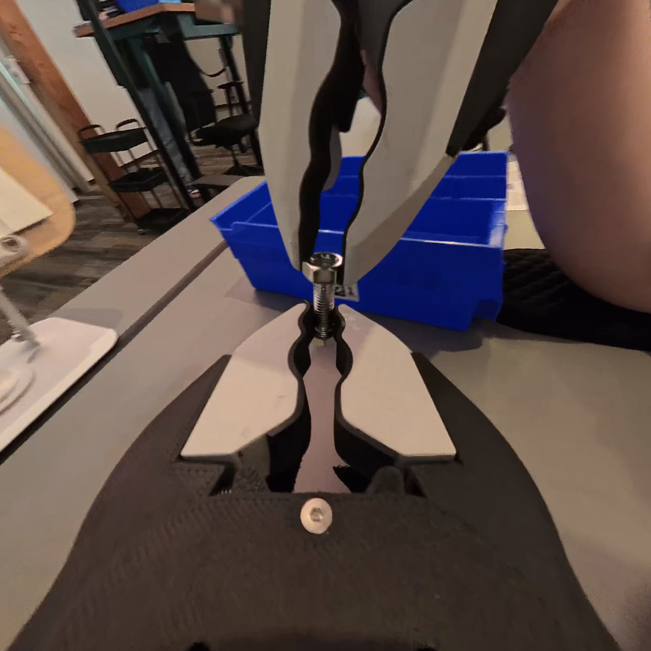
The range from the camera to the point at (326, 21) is 8.4 cm.
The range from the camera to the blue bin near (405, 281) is 25.1 cm.
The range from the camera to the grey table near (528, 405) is 21.5 cm.
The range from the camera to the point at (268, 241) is 28.6 cm.
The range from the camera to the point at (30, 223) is 24.2 cm.
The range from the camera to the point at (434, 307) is 26.1 cm.
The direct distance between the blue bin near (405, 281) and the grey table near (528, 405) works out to 14.0 cm.
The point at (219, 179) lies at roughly 102.8 cm from the camera.
